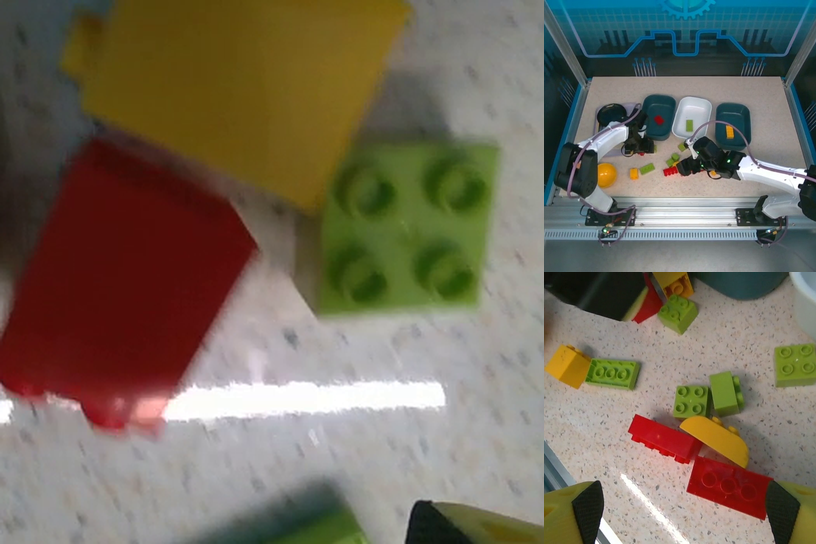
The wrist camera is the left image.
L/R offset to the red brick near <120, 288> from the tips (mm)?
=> left 13 millimeters
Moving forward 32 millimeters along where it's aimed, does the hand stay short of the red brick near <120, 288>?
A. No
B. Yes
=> A.
